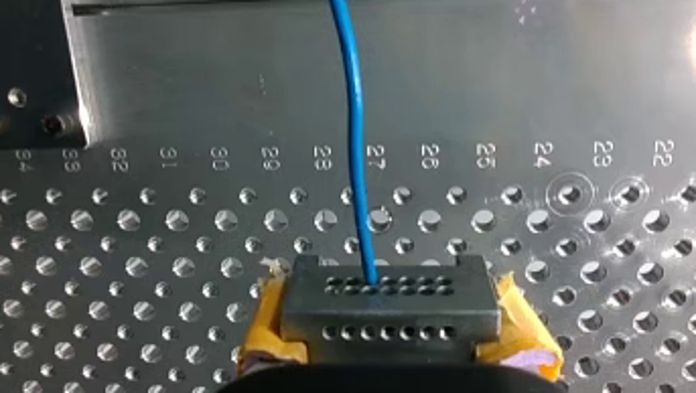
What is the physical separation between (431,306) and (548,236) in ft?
0.40

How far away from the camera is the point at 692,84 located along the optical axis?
7.86 inches

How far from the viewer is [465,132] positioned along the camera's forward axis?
0.22 metres

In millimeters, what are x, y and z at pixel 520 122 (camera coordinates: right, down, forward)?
(60, -26, 212)

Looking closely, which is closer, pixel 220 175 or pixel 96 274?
pixel 220 175

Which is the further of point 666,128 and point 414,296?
point 666,128

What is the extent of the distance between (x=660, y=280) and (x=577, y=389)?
5.5 centimetres

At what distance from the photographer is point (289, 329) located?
11.7 cm

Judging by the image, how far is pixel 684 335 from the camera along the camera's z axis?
0.735 ft

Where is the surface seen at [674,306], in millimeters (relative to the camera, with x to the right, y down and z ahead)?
(122, 41, 222)

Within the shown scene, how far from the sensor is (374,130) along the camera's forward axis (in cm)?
22.2

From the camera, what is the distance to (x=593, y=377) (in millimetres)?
235

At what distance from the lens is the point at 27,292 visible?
266mm

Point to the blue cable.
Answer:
(356,144)

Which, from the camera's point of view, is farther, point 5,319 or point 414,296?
point 5,319

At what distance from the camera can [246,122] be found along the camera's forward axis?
0.751ft

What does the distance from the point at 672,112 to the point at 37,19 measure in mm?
225

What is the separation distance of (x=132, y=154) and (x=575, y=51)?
16.6 centimetres
